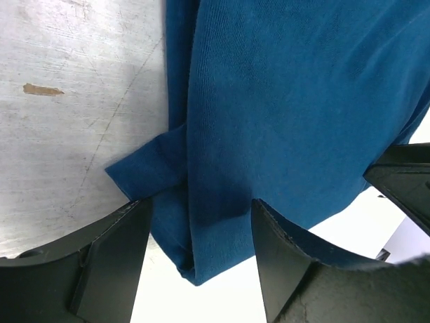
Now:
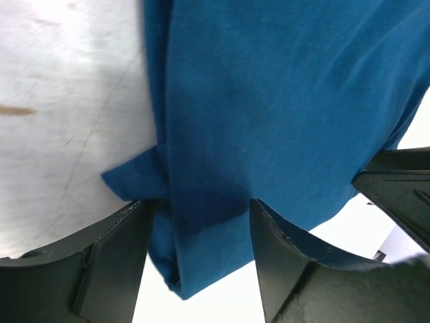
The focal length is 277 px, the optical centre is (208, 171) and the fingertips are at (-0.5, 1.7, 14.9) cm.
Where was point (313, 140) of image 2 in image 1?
[326, 130]
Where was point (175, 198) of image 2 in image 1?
[191, 183]
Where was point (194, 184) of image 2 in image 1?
[211, 169]
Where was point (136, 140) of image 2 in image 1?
[155, 124]
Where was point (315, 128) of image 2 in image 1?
[330, 119]
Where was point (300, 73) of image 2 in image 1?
[318, 63]
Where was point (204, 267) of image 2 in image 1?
[217, 255]
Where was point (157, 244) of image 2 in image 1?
[168, 235]
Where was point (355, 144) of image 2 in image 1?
[368, 136]
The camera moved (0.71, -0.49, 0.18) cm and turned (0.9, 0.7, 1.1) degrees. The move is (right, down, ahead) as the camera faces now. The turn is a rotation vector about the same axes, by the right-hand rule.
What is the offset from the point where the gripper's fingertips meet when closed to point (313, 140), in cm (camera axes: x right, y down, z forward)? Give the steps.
In image 1: (326, 130)
Lens distortion: small
With the camera's turn undone = (326, 130) rotated by (-0.9, -0.7, -1.1) degrees = (321, 132)
Disparity in x = 321 - 313 = 8 px, too small to triangulate
Depth ≈ 17.1 cm
Right of the camera = (x - centre x) * depth / focal length = (313 - 208) * 17.1 / 277 = 6.5 cm
Down from the camera = (y - centre y) * depth / focal length = (140 - 171) * 17.1 / 277 = -1.9 cm
From the fingertips = (right, down, depth) - fingertips = (6.5, -1.9, 17.1) - (-0.5, 1.7, 14.9) = (7.0, -3.6, 2.2) cm
Between the fingers? no
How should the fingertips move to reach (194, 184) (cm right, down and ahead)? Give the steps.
In image 1: (211, 169)
Lens distortion: small
With the camera's turn undone = (211, 169) rotated by (-0.9, -0.7, -1.1) degrees = (208, 173)
Disparity in x = 208 - 194 = 14 px
Pixels from centre = 208 - 208 = 0 px
Depth = (focal length * move right - pixels from centre * move ahead) / disparity = (277 * 0.71 - 0 * 0.18) / 14 = (196.67 - 0) / 14 = 196.67 / 14 = 14.0 cm
Right of the camera = (x - centre x) * depth / focal length = (194 - 208) * 14.0 / 277 = -0.7 cm
Down from the camera = (y - centre y) * depth / focal length = (184 - 171) * 14.0 / 277 = 0.7 cm
From the fingertips = (right, down, depth) - fingertips = (-0.7, 0.7, 14.0) - (-0.5, 1.7, 14.9) = (-0.2, -1.0, -0.9) cm
Between the fingers? maybe
